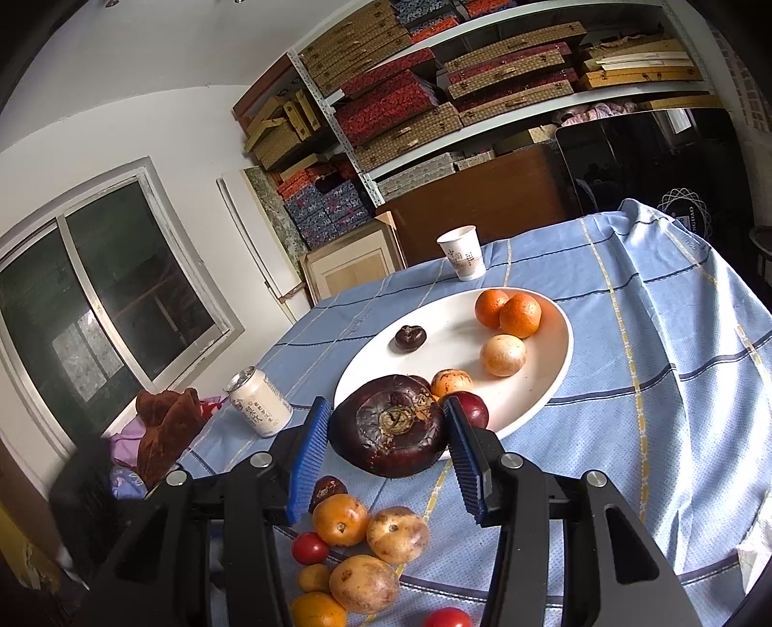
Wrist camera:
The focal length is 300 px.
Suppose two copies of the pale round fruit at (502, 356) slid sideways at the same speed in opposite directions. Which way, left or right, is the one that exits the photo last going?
Left.
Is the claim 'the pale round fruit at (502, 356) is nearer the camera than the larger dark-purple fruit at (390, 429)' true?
No.
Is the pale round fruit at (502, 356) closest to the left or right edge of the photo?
Right.
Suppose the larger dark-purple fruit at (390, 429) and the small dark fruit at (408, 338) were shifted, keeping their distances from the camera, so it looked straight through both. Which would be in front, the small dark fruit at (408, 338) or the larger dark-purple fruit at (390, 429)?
The larger dark-purple fruit.
